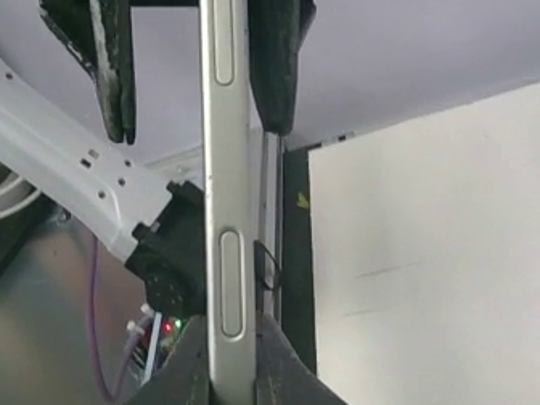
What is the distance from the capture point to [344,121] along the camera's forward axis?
2.610 feet

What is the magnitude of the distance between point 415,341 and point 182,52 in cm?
43.3

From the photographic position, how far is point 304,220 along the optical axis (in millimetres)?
654

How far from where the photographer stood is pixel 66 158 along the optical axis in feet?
1.49

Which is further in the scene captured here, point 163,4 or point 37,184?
point 37,184

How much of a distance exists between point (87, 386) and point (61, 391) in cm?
3.0

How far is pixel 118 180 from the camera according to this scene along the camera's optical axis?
1.525 feet

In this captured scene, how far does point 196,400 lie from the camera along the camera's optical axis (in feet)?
0.30

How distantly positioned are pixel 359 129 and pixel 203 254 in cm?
39.6

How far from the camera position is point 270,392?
3.70 inches

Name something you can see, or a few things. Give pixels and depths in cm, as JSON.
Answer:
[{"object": "phone", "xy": [225, 102], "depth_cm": 10.4}]

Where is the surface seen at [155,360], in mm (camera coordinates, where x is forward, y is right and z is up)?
(580, -109, -150)

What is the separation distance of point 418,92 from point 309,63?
0.447ft

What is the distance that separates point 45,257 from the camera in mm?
776

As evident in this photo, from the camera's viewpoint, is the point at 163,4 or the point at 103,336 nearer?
the point at 163,4

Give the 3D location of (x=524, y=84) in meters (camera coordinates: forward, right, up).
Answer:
(0.739, 0.290, 0.133)

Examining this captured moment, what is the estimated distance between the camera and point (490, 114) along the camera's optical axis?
66.3 centimetres

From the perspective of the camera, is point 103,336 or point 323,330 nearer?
point 323,330
